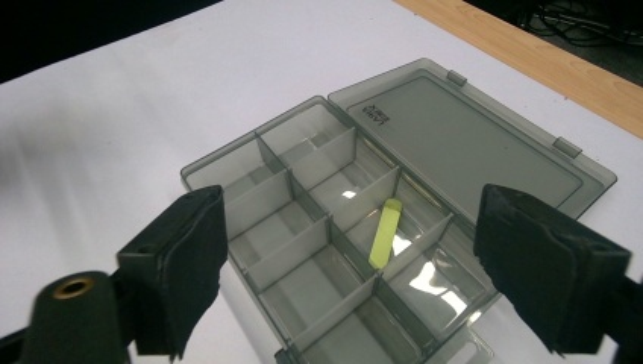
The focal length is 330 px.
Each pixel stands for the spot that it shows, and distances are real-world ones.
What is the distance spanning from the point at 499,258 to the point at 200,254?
7.3 centimetres

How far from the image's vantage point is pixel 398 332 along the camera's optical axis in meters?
0.208

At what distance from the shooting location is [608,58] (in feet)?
4.447

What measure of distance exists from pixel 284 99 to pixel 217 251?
277 millimetres

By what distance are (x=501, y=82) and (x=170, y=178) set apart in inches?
13.25

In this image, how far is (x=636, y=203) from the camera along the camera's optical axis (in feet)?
0.824

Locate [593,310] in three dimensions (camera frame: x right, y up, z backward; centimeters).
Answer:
(5.2, -2.4, -6.2)

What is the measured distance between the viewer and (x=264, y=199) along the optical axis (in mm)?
244

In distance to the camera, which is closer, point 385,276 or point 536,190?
point 385,276

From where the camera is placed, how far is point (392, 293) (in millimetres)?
189

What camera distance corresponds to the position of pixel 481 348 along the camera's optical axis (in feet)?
0.664

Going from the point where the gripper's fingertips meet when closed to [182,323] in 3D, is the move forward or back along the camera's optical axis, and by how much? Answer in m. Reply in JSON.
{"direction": "back", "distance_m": 0.044}

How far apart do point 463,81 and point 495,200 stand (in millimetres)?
278

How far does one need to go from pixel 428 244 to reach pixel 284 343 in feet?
0.380

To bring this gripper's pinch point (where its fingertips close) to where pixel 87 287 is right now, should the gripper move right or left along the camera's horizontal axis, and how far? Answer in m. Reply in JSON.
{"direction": "left", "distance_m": 0.051}

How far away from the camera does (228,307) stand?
0.740 feet

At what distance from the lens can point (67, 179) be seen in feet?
0.977

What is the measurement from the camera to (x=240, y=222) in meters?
0.243

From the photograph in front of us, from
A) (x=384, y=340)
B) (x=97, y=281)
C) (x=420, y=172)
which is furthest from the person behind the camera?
(x=420, y=172)

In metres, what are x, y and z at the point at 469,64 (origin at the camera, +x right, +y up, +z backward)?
(0.161, 0.127, -0.355)

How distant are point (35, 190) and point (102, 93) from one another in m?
0.129

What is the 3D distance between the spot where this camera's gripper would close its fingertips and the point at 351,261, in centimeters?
12.9

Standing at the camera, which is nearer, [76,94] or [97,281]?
[97,281]

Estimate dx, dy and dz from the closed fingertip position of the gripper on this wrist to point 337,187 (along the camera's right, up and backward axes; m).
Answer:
(0.005, 0.002, -0.163)

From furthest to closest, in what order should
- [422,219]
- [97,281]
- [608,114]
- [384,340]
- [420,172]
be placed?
[608,114]
[420,172]
[422,219]
[384,340]
[97,281]

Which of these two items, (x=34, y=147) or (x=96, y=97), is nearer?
(x=34, y=147)

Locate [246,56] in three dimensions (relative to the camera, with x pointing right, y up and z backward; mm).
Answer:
(-88, 147, -387)
